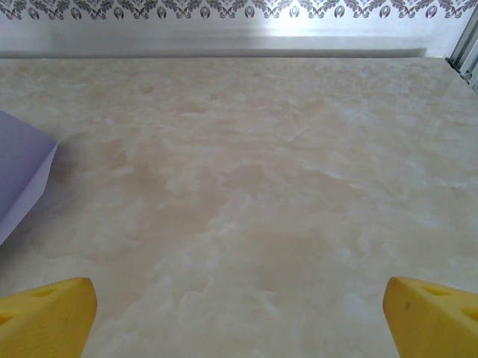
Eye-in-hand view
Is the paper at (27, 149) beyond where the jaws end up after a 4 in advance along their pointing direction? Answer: yes
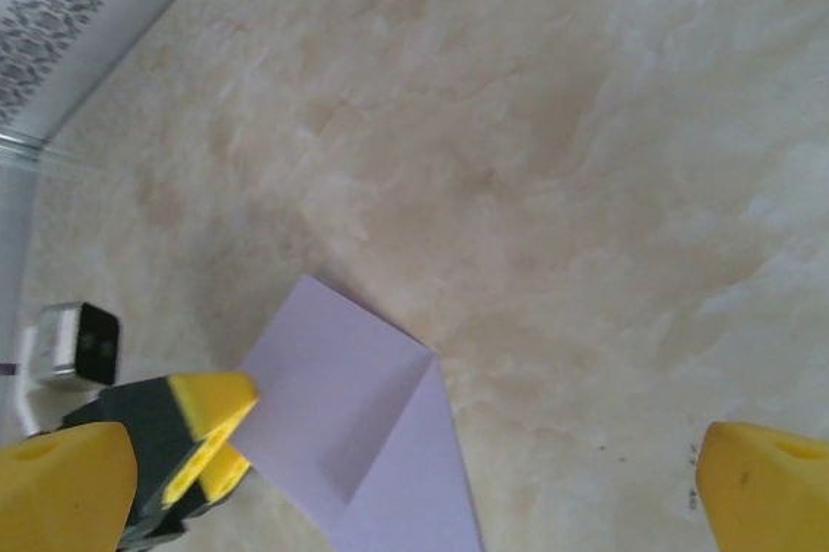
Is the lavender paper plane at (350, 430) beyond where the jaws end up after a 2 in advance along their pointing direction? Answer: yes
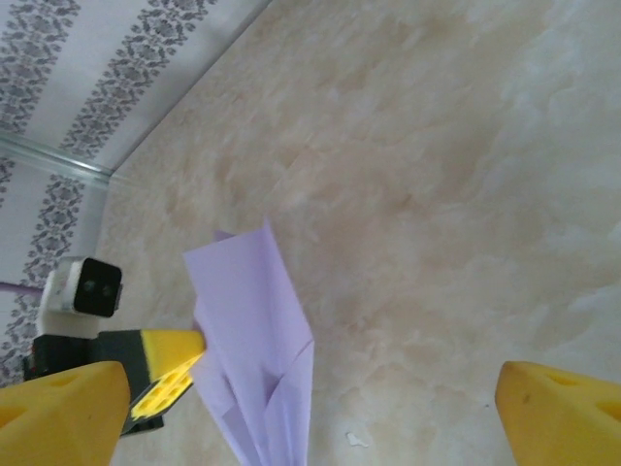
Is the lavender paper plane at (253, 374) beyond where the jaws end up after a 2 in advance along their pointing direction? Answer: yes
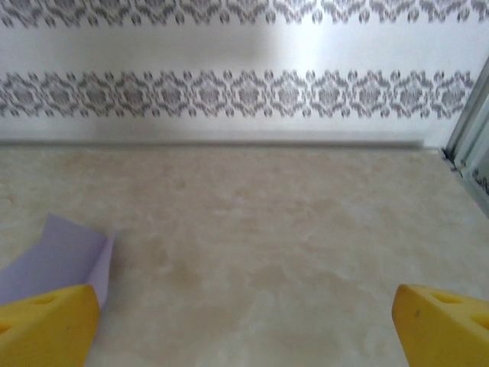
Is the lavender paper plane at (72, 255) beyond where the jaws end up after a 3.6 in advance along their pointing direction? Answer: yes
